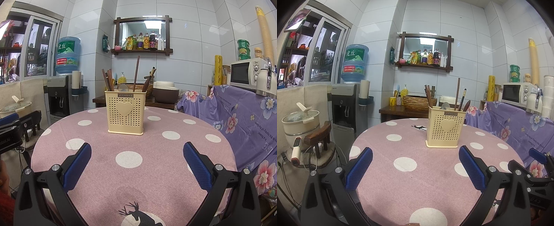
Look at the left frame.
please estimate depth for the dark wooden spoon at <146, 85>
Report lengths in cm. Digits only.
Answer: 36.5
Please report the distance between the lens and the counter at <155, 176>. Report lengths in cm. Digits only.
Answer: 22.5
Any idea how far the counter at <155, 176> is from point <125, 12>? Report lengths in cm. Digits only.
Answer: 183.6
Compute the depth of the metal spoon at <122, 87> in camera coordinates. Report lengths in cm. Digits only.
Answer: 40.5
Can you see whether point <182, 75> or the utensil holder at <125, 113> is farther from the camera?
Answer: point <182, 75>
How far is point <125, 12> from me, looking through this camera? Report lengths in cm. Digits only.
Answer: 116.4
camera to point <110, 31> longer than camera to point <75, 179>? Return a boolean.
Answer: True
